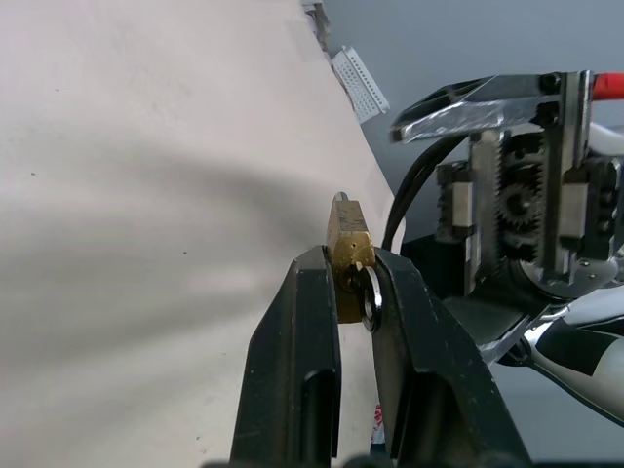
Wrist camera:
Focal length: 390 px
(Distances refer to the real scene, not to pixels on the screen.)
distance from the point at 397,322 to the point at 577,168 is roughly 11 centimetres
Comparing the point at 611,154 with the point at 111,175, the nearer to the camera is the point at 611,154.
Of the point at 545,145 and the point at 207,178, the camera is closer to the point at 545,145.
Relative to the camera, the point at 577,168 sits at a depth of 13 centimetres.
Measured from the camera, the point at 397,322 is 7 centimetres away.
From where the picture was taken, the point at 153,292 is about 19 centimetres away.
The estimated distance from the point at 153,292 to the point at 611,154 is 20 centimetres.
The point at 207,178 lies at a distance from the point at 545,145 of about 19 centimetres.
